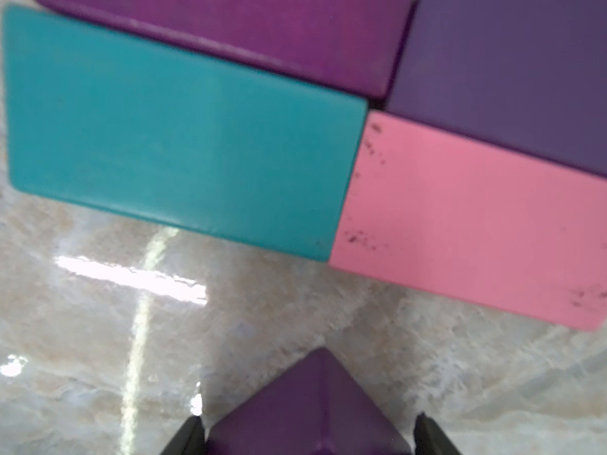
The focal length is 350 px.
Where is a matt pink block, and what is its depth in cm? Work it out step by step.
Position in the image: (495, 228)
Edge pixels: (479, 303), (520, 154)
Size in pixels = √((520 - 479)² + (303 - 154)²) = 155 px
Actual size ≈ 2.9 cm
Distance from the camera = focal length × actual size / size in pixels = 350 × 2.9 / 155 = 6.5 cm
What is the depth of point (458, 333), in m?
0.09
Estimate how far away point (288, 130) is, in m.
0.06
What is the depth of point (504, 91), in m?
0.06
